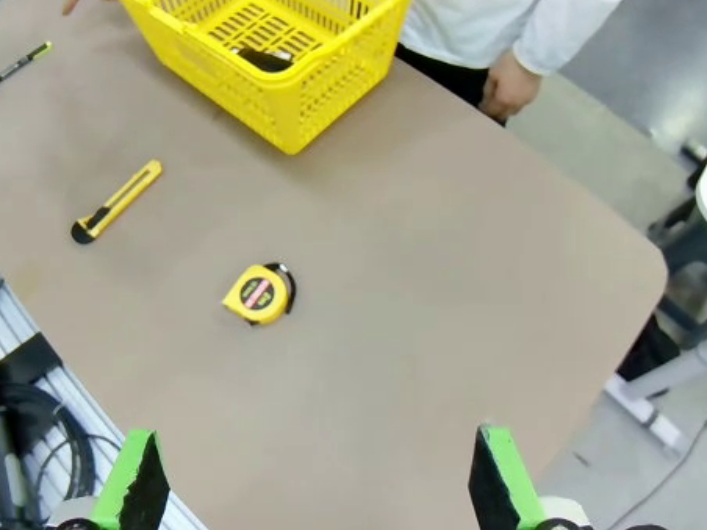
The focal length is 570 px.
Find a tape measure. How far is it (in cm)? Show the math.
Position in the image: (261, 294)
Edge pixels: (241, 317), (288, 270)
Apparent size = sqrt((288 - 241)^2 + (317 - 270)^2) = 66 px
Actual size: about 7.3 cm
Depth = focal length * actual size / apparent size = 570 * 7.3 / 66 = 63.0 cm
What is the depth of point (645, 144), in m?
1.780
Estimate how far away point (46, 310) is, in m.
0.642
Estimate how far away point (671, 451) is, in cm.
137.9
